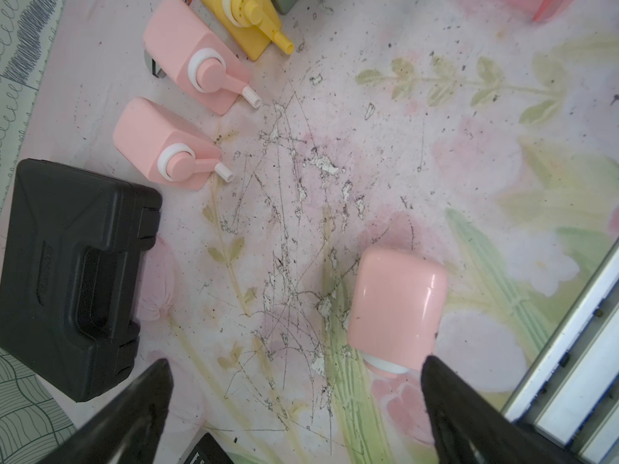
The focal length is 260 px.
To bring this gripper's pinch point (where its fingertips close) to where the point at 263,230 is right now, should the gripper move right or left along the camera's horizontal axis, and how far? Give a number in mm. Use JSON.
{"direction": "left", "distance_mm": 46}

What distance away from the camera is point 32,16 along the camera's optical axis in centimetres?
37.2

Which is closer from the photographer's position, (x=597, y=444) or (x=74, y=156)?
(x=597, y=444)

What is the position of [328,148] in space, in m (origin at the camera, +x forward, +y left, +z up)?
(0.257, -0.018, 0.077)

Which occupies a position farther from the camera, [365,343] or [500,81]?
[500,81]

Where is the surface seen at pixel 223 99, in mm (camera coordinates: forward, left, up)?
(270, 92, 133)

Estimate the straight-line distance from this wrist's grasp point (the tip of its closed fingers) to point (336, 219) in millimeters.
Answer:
172

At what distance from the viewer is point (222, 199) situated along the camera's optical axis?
29.2 centimetres

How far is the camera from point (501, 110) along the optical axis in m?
0.21

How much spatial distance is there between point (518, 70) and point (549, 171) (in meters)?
0.08

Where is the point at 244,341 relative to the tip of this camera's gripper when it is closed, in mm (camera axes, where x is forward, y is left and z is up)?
(189, 68, -64)

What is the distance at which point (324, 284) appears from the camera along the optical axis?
25.9 centimetres

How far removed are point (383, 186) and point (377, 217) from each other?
0.03m

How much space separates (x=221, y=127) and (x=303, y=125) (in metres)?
0.10

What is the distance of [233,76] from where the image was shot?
0.825ft

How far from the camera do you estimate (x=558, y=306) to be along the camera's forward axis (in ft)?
0.68

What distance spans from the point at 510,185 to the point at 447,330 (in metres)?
0.12

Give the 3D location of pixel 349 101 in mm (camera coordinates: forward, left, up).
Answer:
(250, -38, 118)

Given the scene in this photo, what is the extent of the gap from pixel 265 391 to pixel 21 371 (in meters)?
0.48

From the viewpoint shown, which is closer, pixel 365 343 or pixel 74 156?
pixel 365 343

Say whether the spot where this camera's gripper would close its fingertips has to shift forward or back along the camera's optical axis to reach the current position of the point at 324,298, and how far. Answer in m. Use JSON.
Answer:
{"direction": "forward", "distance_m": 0.162}

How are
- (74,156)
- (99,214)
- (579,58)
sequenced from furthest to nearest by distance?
(74,156) → (99,214) → (579,58)

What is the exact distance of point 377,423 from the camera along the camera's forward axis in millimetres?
245

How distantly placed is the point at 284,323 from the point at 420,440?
15.1 cm

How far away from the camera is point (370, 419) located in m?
0.25

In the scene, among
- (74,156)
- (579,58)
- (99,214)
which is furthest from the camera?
(74,156)

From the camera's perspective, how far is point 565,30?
20.2cm
